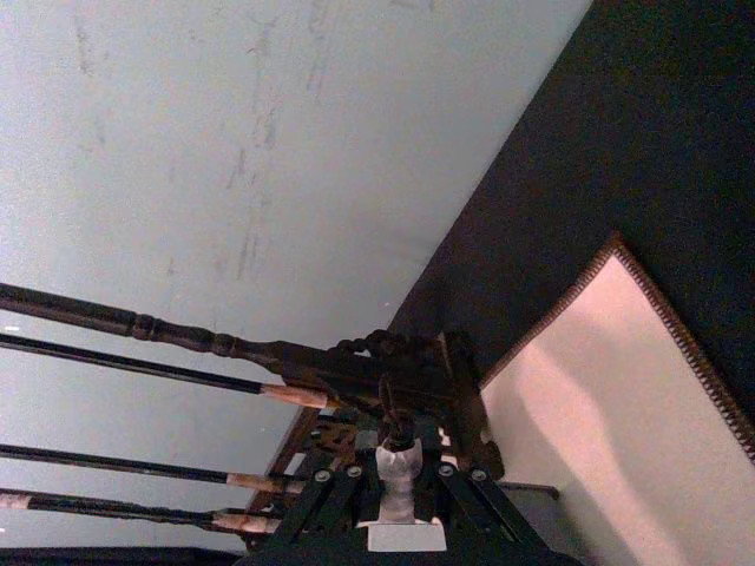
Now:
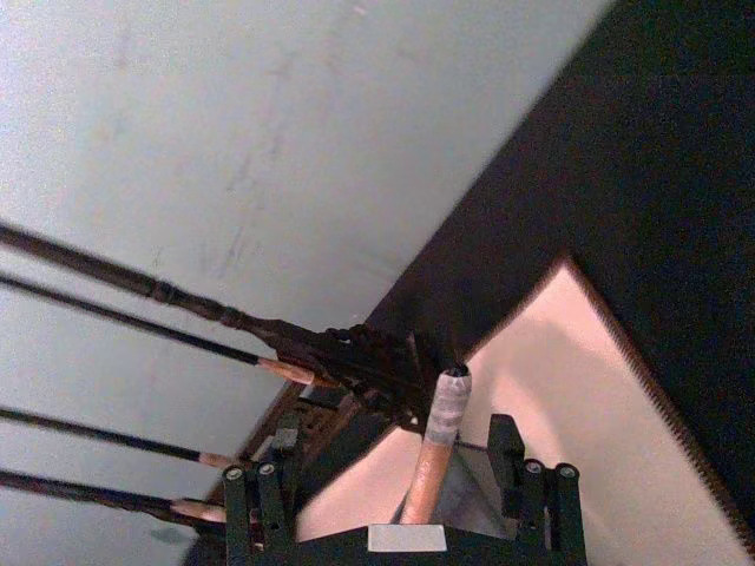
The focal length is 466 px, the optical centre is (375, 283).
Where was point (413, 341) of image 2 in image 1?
[443, 342]
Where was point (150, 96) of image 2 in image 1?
[123, 96]
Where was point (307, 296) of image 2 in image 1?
[331, 289]
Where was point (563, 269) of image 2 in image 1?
[613, 257]
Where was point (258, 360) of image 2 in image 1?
[262, 388]
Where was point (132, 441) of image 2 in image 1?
[153, 470]
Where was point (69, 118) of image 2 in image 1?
[46, 132]
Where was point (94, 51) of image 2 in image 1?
[53, 54]
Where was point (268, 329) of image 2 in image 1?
[268, 354]
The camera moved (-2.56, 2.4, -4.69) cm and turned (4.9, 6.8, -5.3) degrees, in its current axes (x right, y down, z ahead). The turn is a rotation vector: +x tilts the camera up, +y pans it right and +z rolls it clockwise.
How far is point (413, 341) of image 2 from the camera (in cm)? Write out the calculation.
Same point in image 1: (443, 342)
Lens distortion: small
Corrected for the turn = (443, 342) rotated by (-4.9, -6.8, 5.3) degrees = (380, 386)
Parallax in y = 386 − 341 = 45 px
Pixels from centre = 386 − 283 = 103 px
Depth = (focal length × move down − pixels from centre × move ahead) / parallax = (466 × 2.4 − 103 × (-4.69)) / 45 = (1118.4 − (-483.07)) / 45 = 1601.47 / 45 = 35.6 cm
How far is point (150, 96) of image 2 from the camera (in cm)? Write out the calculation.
Same point in image 1: (123, 96)
Lens distortion: small
Corrected for the turn = (123, 96) rotated by (-4.9, -6.8, 5.3) degrees = (74, 104)
Parallax in x = 74 − 150 = -76 px
Pixels from centre = 74 − 375 = -301 px
Depth = (focal length × move right − pixels from centre × move ahead) / parallax = (466 × (-2.56) − (-301) × (-4.69)) / (-76) = (-1192.96 − 1411.69) / (-76) = -2604.65 / (-76) = 34.3 cm
